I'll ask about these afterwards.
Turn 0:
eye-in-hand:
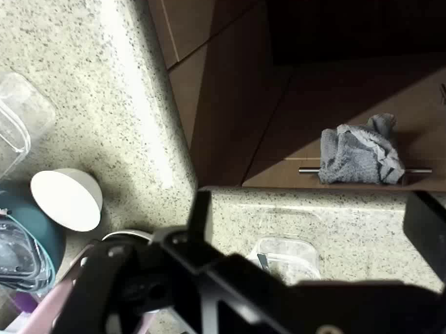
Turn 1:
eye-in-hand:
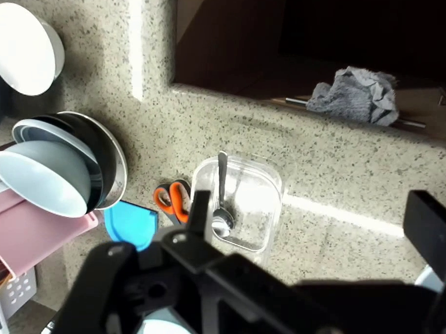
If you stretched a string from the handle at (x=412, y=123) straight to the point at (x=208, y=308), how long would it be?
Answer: Approx. 48.4 centimeters
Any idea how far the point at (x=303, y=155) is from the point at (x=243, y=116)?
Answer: Approx. 10.1 centimeters
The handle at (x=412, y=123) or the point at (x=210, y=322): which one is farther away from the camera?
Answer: The handle at (x=412, y=123)
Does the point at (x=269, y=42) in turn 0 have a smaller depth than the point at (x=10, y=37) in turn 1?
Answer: No
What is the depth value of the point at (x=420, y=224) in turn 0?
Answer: Approx. 14.3 centimeters
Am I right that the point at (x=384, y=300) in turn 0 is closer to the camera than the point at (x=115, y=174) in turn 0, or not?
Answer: Yes
